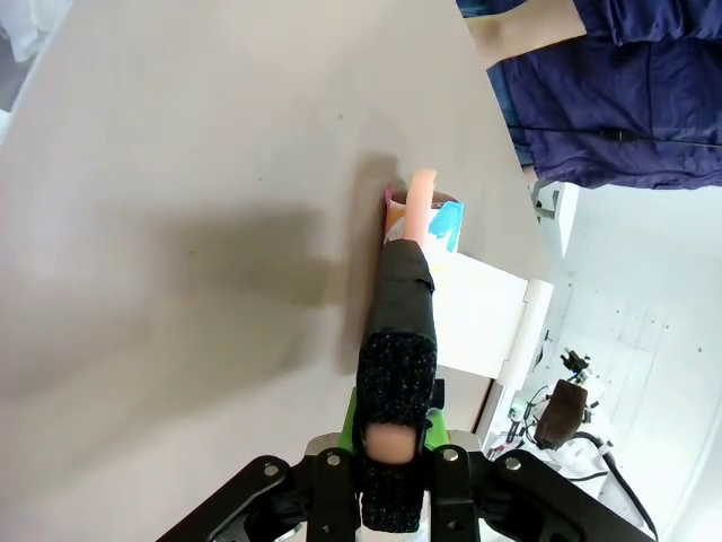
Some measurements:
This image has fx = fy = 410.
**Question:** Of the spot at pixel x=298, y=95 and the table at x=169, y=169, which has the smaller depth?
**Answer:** Looks like the table at x=169, y=169.

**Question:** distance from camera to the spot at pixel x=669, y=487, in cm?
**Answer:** Somewhere near 257.7 centimeters.

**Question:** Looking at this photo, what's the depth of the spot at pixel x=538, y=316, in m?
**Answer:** Roughly 0.367 meters from the viewpoint.

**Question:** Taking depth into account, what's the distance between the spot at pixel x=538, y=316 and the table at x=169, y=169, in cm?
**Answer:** I get 34.6 centimeters.

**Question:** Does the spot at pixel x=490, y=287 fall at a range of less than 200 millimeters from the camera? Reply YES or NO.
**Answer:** NO

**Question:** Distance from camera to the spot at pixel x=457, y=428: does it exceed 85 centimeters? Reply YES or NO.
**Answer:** NO

